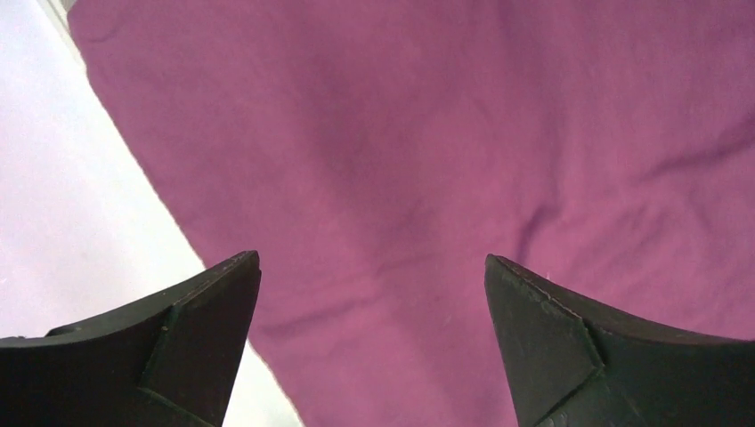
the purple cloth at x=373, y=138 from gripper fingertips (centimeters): 13
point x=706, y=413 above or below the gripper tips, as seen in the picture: below
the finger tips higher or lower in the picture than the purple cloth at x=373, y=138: lower
